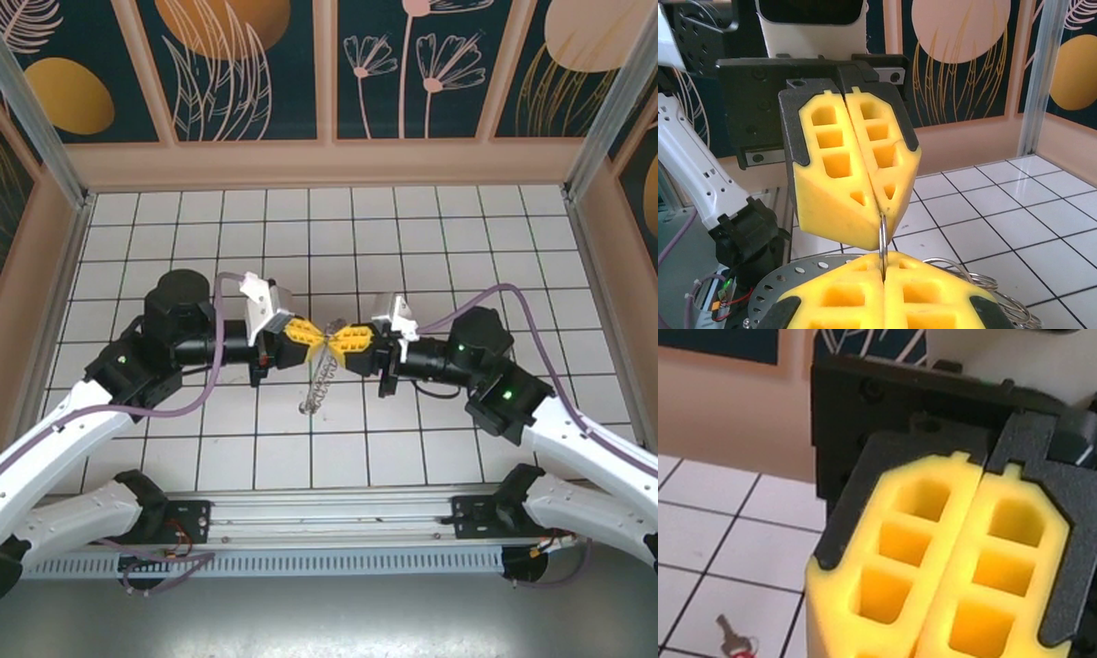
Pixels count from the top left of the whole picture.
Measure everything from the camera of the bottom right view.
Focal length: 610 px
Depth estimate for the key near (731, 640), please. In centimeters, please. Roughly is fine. 51
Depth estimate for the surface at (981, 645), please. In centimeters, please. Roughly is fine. 11
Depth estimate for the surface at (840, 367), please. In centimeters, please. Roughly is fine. 15
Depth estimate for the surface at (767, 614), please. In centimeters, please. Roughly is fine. 54
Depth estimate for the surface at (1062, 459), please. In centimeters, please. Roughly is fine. 13
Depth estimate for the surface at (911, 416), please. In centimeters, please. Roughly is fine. 15
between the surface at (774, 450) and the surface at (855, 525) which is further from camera surface at (774, 450)
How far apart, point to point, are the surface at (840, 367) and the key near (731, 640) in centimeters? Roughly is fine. 41
